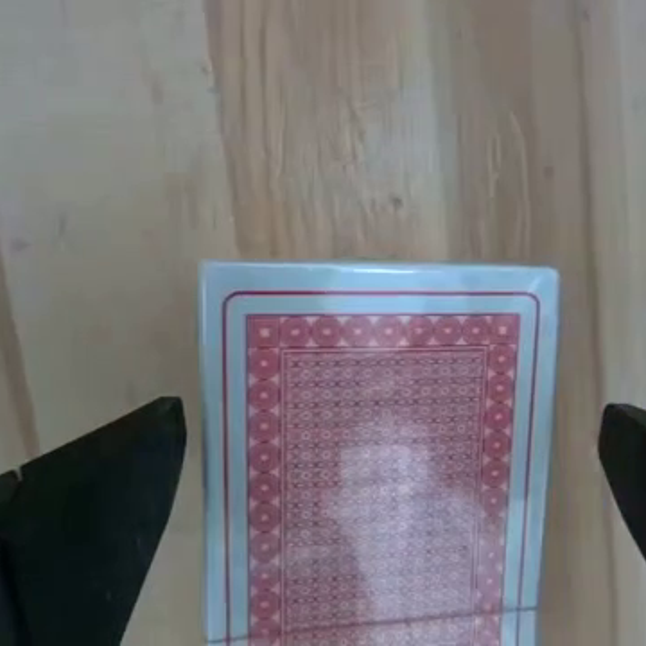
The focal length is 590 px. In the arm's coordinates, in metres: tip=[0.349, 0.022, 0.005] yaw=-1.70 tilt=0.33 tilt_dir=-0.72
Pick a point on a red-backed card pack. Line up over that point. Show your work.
Red-backed card pack: pixel (377, 456)
Going straight down, the gripper lands at: (398, 424)
Gap right in the image ≈ -0.004 m
Gap up in the image ≈ -0.006 m
Image right, in the arm's axes = (cos(yaw), sin(yaw)) = (cos(-1.70), sin(-1.70)) = (-0.129, -0.992)
Image up, in the arm's axes = (-sin(yaw), cos(yaw)) = (0.992, -0.129)
Move = gap right × image right + gap up × image up = -0.004 × (-0.129, -0.992) + (-0.006) × (0.992, -0.129) = (-0.005, 0.005) m
Target = tip + move = (0.349, 0.022) + (-0.005, 0.005) = (0.344, 0.027) m
Distance to move = √((-0.005)² + 0.005²) = 0.007 m
Lined up to begin with (within 0.02 m)? 0.007 < 0.02, so yes
